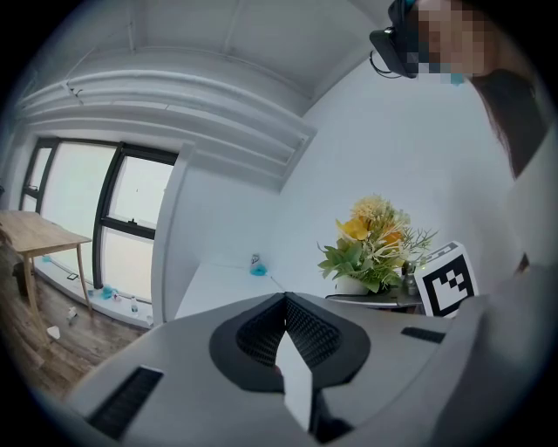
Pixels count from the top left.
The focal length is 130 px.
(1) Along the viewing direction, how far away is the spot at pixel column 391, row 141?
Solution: 15.2 inches
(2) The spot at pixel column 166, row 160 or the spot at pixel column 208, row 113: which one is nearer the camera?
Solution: The spot at pixel column 208, row 113
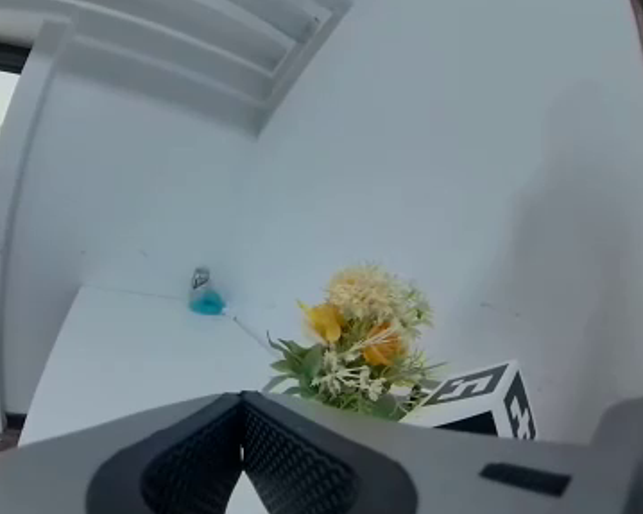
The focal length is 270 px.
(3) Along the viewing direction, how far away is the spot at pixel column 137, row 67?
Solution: 27.5 inches
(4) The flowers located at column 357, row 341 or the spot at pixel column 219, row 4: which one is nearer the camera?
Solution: The flowers located at column 357, row 341
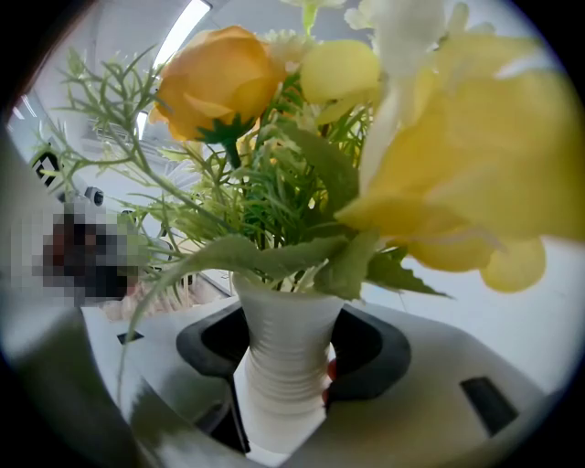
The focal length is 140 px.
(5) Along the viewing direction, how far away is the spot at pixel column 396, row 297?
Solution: 24.2 inches
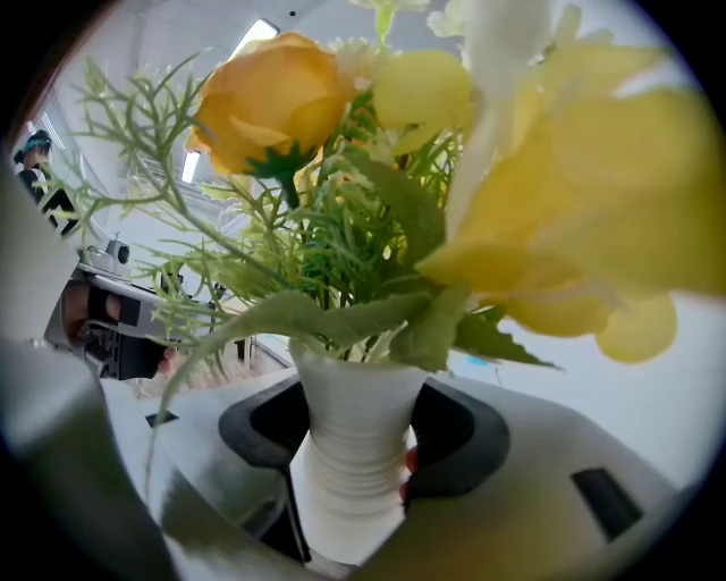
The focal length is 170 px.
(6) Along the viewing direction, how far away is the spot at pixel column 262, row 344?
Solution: 89.5 inches
